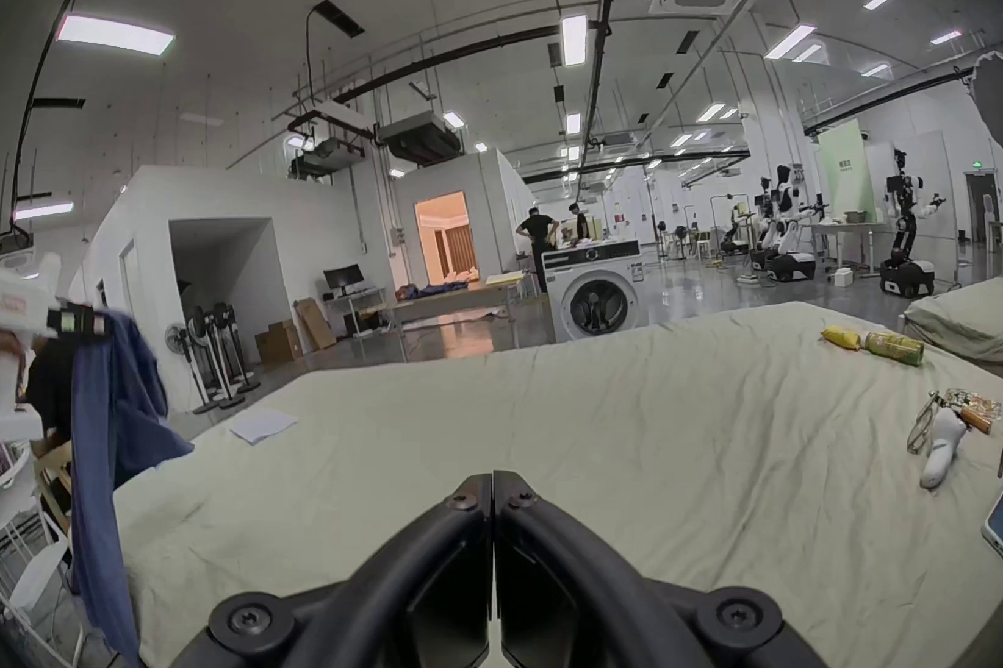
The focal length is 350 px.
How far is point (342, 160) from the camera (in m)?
5.788
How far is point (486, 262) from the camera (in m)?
7.051
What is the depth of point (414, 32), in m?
4.646
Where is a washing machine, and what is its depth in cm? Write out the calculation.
Location: (593, 281)
Edge pixels: (548, 296), (645, 281)
Size in pixels = sqrt((645 - 548)^2 + (296 - 281)^2) = 98 px
Physical size: about 59.9 cm
Distance from the camera = focal length * physical size / size in pixels = 350 * 59.9 / 98 = 213.9 cm
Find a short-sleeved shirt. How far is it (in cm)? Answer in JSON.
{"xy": [536, 225], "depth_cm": 599.9}
